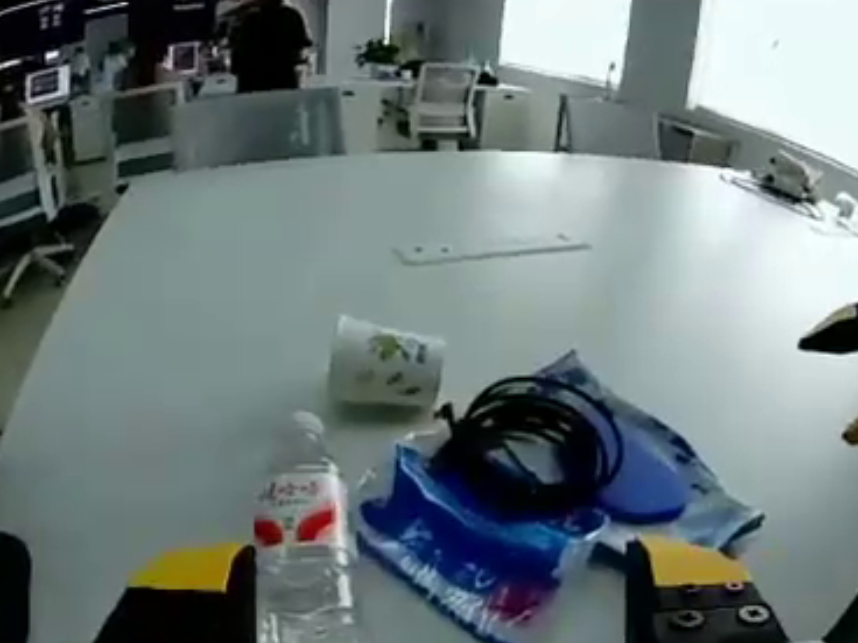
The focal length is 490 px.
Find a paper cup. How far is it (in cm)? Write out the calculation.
Pixel: (376, 362)
Edges: (332, 357), (439, 372)
Size in the image = √((439 - 332)² + (372 - 357)²) = 108 px
True size ≈ 7.7 cm
Depth = focal length · true size / size in the image = 490 · 7.7 / 108 = 34.9 cm
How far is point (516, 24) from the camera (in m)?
3.95
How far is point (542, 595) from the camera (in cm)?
23.5
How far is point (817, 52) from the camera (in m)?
1.71
